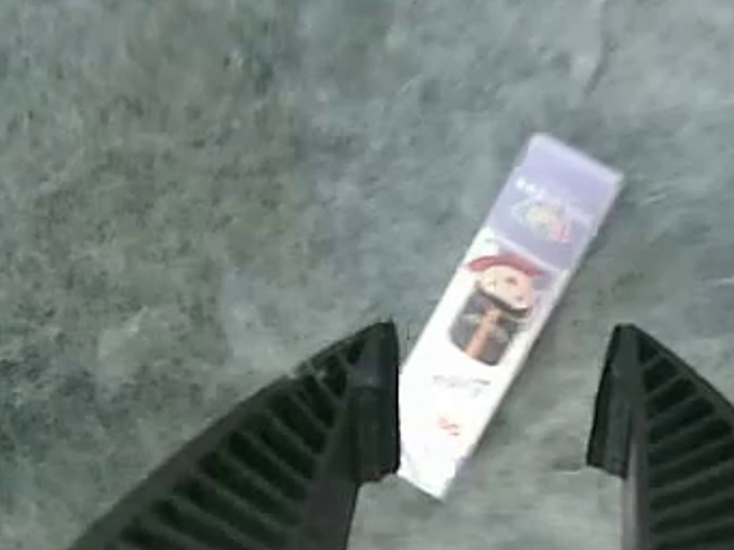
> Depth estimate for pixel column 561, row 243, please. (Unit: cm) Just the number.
15.2
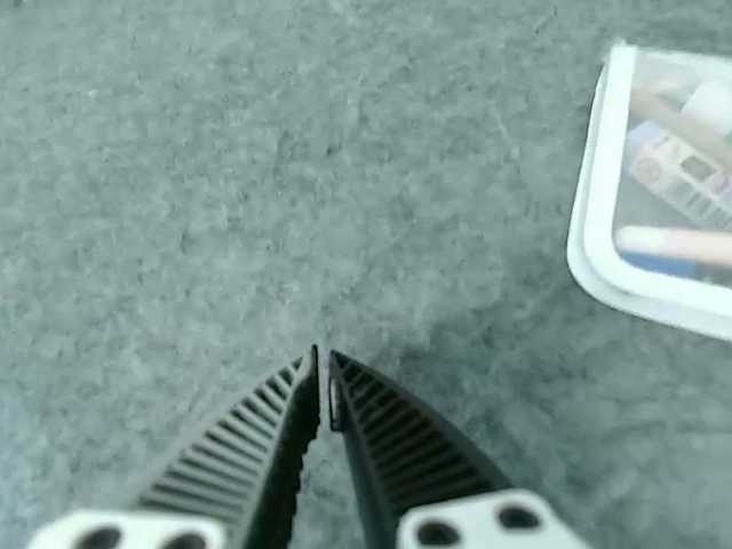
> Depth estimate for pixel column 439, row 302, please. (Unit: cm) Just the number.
20.4
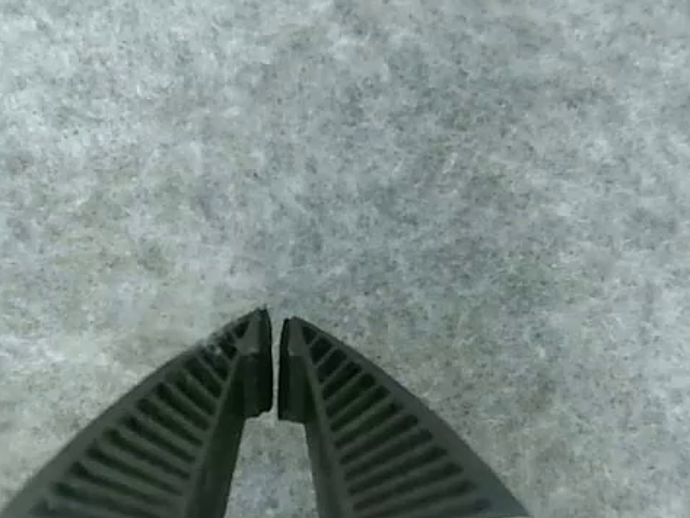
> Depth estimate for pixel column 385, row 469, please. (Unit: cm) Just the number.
9.2
